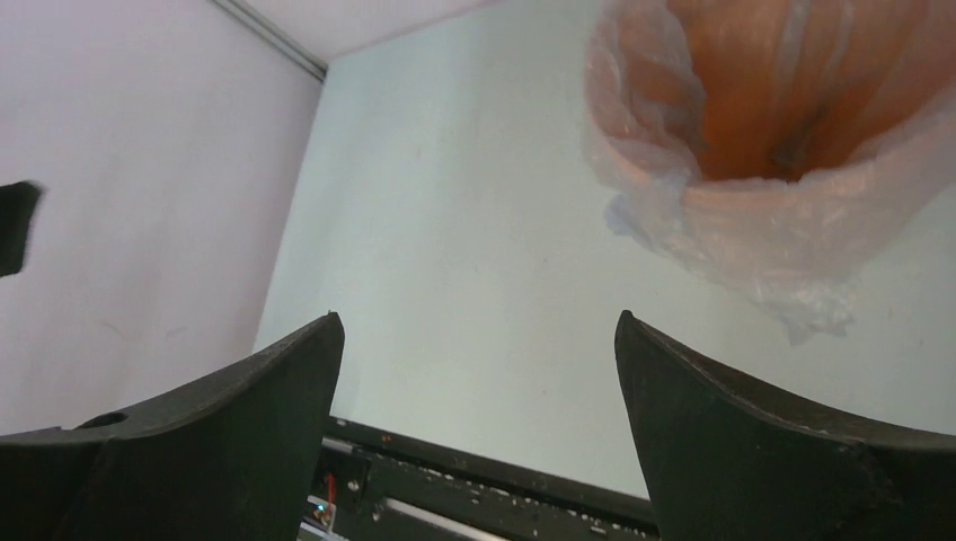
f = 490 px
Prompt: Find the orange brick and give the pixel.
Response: I can't answer that: there isn't an orange brick in the photo.

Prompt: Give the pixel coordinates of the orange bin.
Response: column 778, row 90

